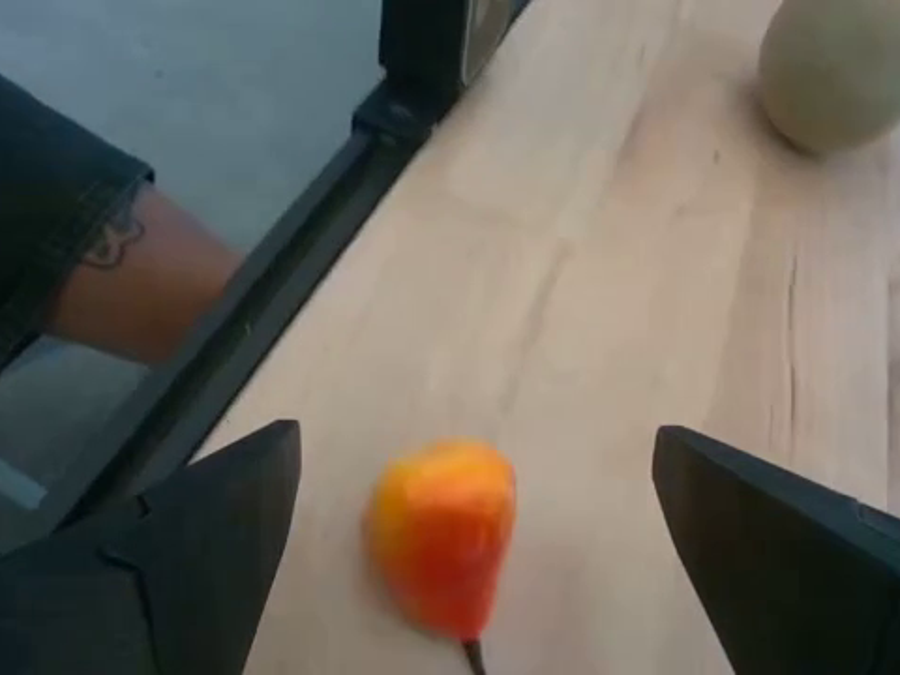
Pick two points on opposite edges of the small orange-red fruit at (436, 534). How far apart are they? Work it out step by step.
Real size ≈ 3.4 cm
Opposite edges: (418, 626), (455, 440)
Size in pixels = √((455 - 418)² + (626 - 440)²) = 190 px
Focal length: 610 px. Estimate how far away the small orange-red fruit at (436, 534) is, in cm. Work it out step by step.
Depth = focal length × real size / size in pixels = 610 × 3.4 / 190 = 10.9 cm
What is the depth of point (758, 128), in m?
0.223
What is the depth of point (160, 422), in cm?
13.1
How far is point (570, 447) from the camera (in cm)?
14.2
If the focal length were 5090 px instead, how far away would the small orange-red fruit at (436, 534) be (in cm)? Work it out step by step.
Depth = focal length × real size / size in pixels = 5090 × 3.4 / 190 = 91.1 cm
